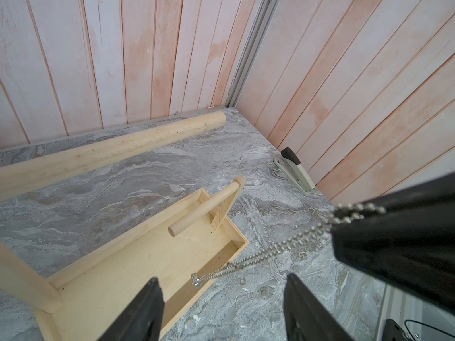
<question>In this wrist-cam shot, is the tall dowel at (x=3, y=264) on the left or the right side of the fingers?</question>
<answer>left</answer>
<question>Determine the axial distance between the fingertips and the tall dowel at (x=3, y=264). (Unit: inches) Leave out the unit.</question>
<answer>1.4</answer>
